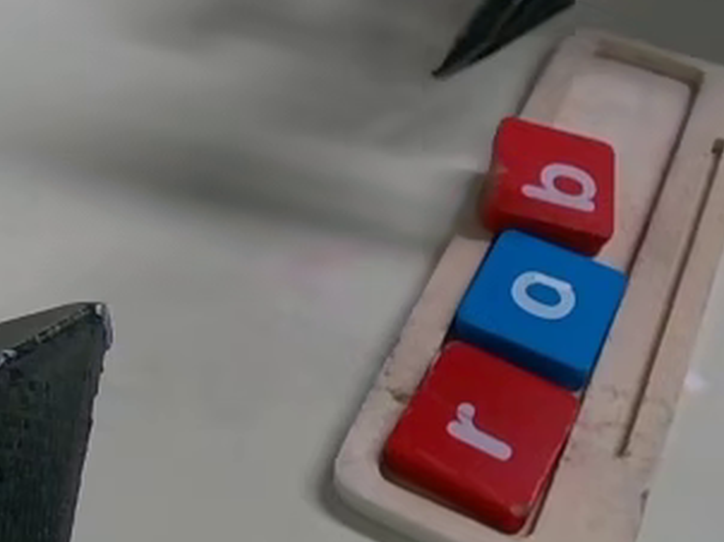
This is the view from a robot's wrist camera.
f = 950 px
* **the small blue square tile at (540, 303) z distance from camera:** 9 inches
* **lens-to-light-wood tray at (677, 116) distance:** 11 inches
